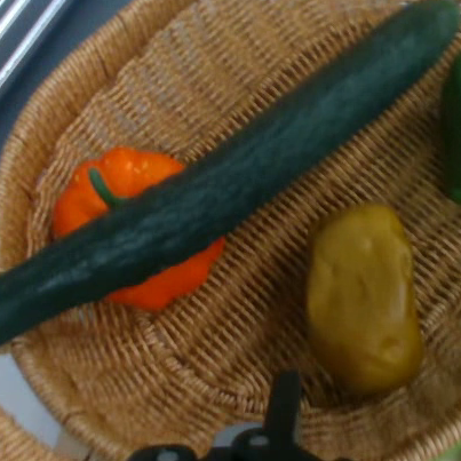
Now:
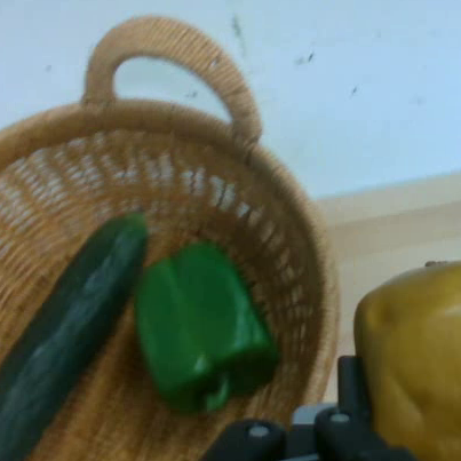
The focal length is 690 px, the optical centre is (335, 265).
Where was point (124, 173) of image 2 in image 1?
out of view
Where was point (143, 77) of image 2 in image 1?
out of view
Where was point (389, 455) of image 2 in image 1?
on the gripper
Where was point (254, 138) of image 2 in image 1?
out of view
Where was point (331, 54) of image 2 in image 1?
out of view
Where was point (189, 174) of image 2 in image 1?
out of view
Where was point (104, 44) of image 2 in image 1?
out of view
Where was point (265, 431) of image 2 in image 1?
on the gripper
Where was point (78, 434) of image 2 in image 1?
[331, 184]
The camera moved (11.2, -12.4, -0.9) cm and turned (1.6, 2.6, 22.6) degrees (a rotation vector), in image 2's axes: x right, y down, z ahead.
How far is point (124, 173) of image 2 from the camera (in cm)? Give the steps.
Match in image 1: out of view, so can't triangulate
Depth by eye ≈ 43.6 cm
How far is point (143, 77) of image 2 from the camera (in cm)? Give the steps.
Match in image 1: out of view, so can't triangulate
Depth by eye ≈ 51.3 cm
